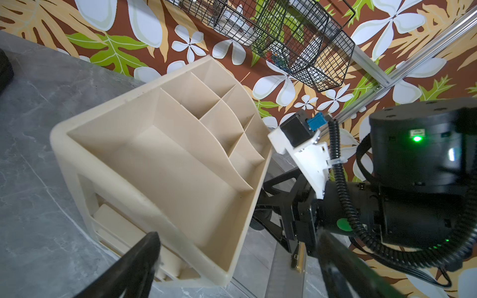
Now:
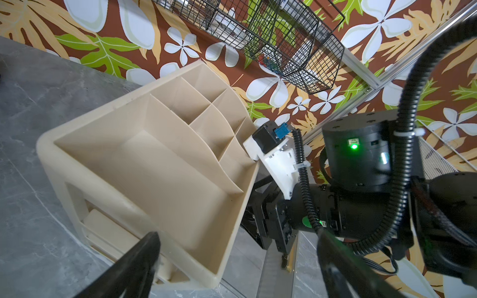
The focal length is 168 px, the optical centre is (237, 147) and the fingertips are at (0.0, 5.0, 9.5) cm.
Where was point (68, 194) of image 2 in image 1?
[80, 187]
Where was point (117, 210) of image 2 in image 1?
[129, 203]
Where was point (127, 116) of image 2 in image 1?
[137, 110]
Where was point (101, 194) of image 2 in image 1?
[114, 187]
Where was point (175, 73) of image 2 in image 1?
[184, 68]
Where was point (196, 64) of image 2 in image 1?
[205, 59]
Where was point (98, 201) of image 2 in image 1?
[110, 194]
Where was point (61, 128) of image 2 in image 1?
[74, 120]
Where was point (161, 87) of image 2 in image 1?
[171, 82]
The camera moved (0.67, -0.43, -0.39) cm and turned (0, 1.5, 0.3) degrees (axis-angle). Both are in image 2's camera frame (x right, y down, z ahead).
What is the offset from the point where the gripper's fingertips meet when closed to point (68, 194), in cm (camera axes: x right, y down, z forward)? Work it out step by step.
Match in image 1: (80, 187)
Lens distortion: small
Corrected for the turn = (80, 187) rotated by (0, -1.5, -0.3) degrees = (72, 189)
Disparity in y = 189 - 194 = -5 px, too small to triangulate
Depth ~ 12.6 cm
Right of the camera ~ -12.7 cm
Down from the camera ~ 3.3 cm
From the fingertips = (right, down, depth) - fingertips = (-12.7, 3.3, 12.6) - (0.0, 5.0, 9.5) = (-12.7, -1.7, 3.1) cm
Between the fingers? no
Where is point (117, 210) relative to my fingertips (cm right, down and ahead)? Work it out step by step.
Match in image 1: (129, 203)
Lens distortion: small
Corrected for the turn = (129, 203) rotated by (0, -1.5, -0.3) degrees = (123, 205)
Disparity in x = 123 - 117 = 6 px, too small to triangulate
Depth ~ 10.9 cm
Right of the camera ~ -7.8 cm
Down from the camera ~ 3.8 cm
From the fingertips = (right, down, depth) - fingertips = (-7.8, 3.8, 10.9) - (0.0, 5.0, 9.5) = (-7.8, -1.2, 1.4) cm
Between the fingers? no
